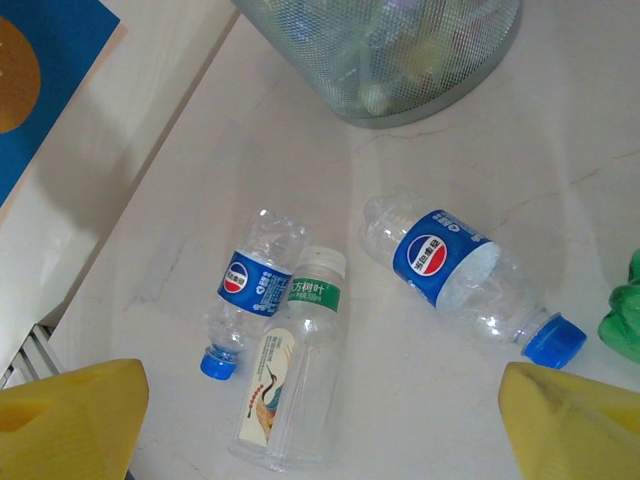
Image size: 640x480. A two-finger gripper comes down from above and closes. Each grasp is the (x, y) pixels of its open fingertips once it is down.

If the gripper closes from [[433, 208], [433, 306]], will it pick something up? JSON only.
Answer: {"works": false, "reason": "too_narrow"}

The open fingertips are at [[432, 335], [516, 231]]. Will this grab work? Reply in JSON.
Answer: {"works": true}

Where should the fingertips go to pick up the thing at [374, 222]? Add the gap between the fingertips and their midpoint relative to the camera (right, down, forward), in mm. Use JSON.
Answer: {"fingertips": [[423, 320], [495, 228]], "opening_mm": 78, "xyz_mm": [94, 23, 262]}

